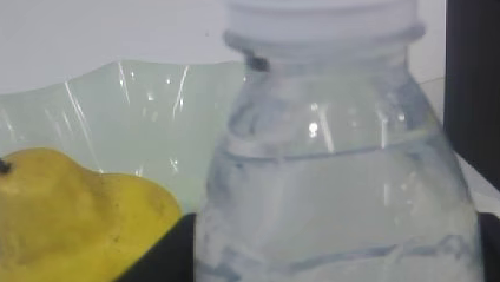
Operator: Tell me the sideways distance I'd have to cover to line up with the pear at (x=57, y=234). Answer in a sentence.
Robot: To be in line with the pear at (x=57, y=234), the fingertips should slide 96 mm left.
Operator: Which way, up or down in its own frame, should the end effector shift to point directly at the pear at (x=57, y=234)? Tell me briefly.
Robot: The gripper should go down.
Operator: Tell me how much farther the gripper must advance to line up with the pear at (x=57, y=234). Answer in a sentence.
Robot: The forward distance from the fingertips along the approach axis to the pear at (x=57, y=234) is 69 mm.
